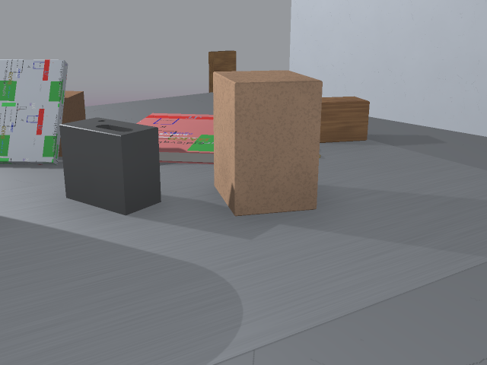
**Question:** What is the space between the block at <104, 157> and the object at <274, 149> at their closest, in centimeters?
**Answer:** roughly 4.4 cm

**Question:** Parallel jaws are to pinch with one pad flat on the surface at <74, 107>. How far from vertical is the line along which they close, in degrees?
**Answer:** roughly 90°

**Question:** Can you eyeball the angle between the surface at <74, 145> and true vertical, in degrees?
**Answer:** roughly 0°

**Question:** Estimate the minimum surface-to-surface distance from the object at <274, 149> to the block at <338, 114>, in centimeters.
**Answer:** roughly 14.2 cm

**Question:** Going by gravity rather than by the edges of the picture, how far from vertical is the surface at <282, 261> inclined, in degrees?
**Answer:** roughly 90°

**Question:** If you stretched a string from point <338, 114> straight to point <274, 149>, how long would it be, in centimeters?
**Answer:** roughly 22.8 cm

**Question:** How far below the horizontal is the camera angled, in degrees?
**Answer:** roughly 17°

